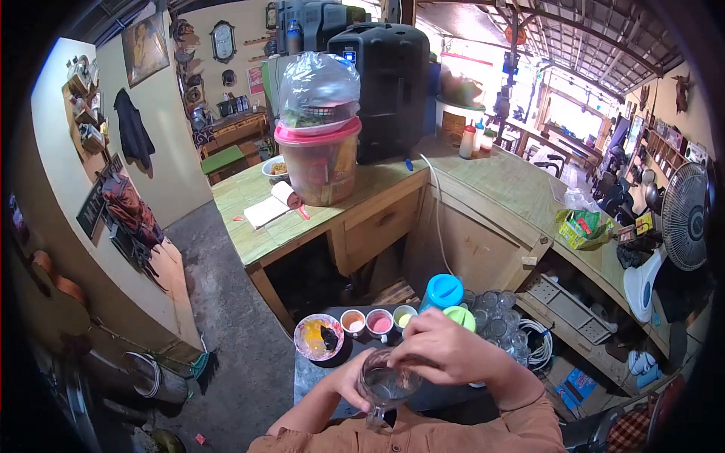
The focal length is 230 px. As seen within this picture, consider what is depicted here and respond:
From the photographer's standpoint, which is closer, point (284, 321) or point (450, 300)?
point (450, 300)

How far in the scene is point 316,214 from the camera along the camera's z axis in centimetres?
70.0

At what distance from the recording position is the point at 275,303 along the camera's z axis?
2.302 feet

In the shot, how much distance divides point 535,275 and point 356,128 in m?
0.914

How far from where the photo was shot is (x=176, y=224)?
220.9 cm

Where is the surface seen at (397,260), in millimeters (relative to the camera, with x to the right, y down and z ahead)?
(173, 231, 1336)

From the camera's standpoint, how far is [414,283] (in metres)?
1.283

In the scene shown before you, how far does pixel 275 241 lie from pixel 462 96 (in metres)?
0.942

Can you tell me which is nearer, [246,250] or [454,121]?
[246,250]

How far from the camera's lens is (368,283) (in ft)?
3.625

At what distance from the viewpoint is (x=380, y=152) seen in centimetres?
90.4

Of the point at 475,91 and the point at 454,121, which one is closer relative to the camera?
the point at 475,91

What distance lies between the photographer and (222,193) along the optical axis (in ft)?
2.636

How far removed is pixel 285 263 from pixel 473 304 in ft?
2.092

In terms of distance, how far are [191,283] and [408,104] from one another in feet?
7.378

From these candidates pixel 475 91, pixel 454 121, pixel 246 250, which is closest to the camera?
pixel 246 250

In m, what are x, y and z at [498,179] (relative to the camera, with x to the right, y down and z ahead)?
(0.564, -0.180, 0.879)

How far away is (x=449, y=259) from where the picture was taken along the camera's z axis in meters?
1.094

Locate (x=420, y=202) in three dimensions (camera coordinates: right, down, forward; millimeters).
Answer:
(241, -83, 1046)

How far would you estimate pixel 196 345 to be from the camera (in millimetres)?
1174

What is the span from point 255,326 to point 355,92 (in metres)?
1.610

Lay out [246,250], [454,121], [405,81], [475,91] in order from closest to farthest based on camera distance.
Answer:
1. [246,250]
2. [405,81]
3. [475,91]
4. [454,121]

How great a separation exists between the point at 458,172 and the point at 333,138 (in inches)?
22.47
